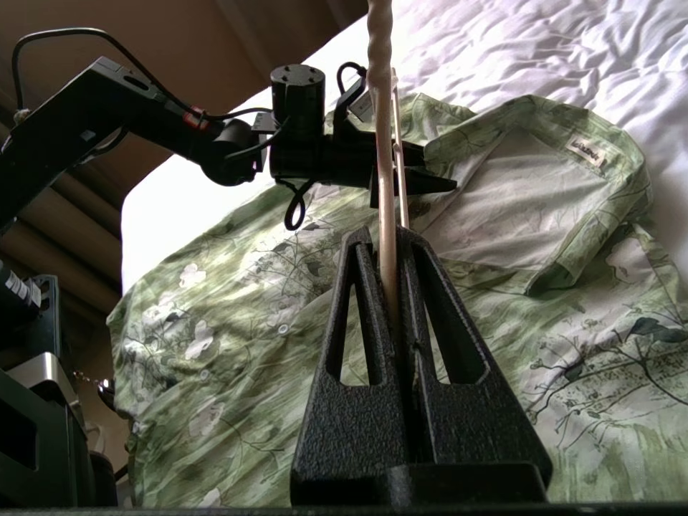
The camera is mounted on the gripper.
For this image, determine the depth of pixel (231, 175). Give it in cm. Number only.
51.1

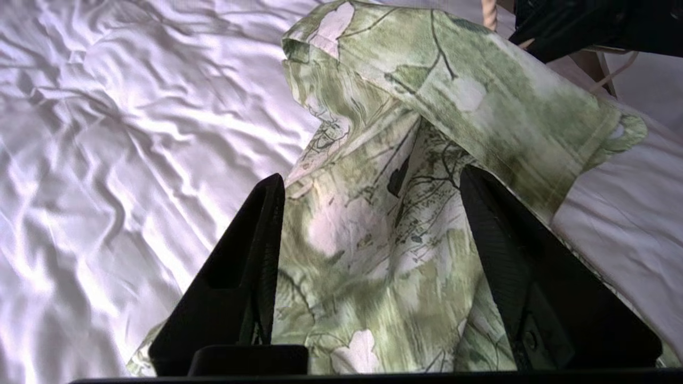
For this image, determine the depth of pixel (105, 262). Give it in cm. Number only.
31.4

